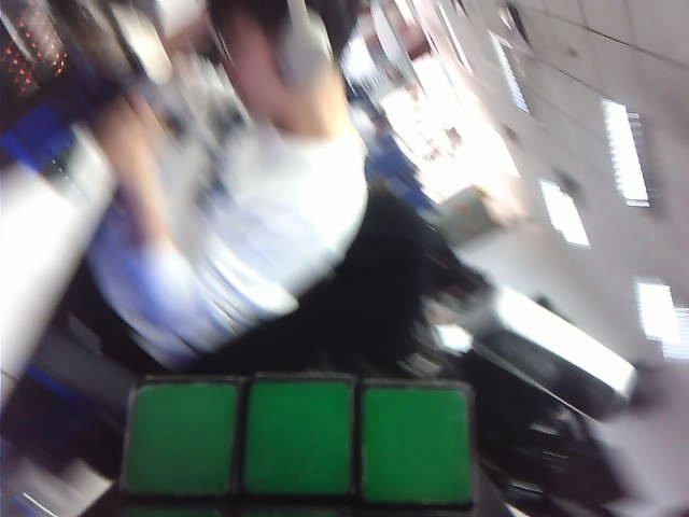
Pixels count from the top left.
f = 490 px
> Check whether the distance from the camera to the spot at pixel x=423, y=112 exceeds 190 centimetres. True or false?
True
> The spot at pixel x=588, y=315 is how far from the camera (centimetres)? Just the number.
438.1
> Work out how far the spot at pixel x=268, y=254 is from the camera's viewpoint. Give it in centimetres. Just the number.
74.9
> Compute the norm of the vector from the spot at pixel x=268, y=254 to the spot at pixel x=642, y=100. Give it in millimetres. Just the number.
2807
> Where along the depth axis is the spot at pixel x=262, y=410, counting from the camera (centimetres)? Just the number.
8.3
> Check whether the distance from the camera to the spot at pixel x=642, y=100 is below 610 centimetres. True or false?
True
